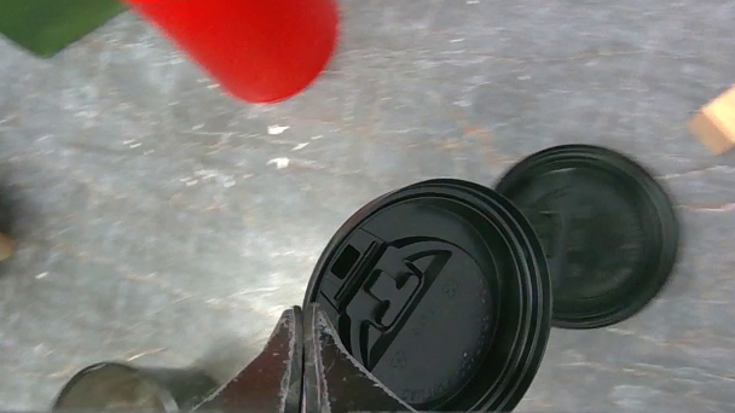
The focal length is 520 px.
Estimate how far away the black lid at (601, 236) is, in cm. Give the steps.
Real span ≈ 8.8 cm
Edge pixels: (563, 147), (634, 313)
Apparent span = √((634 − 563)² + (313 − 147)²) = 181 px
Depth = focal length × real span / apparent span = 520 × 8.8 / 181 = 25.3 cm
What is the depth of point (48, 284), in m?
0.42
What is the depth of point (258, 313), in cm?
36.6
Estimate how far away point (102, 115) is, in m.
0.42
